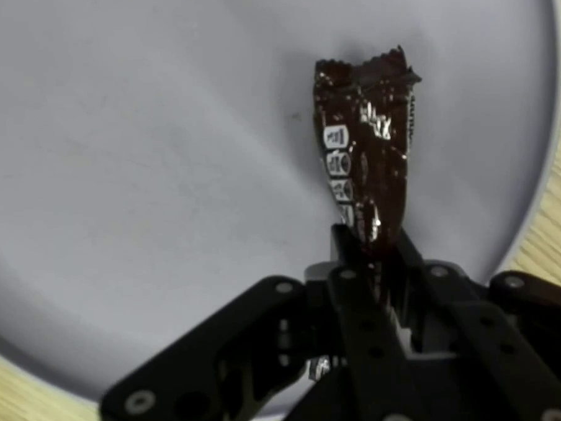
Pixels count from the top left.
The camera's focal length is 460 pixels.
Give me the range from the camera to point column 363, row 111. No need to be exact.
5 inches.
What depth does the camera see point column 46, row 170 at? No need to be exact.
7 inches.
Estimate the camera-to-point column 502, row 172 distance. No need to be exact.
7 inches.
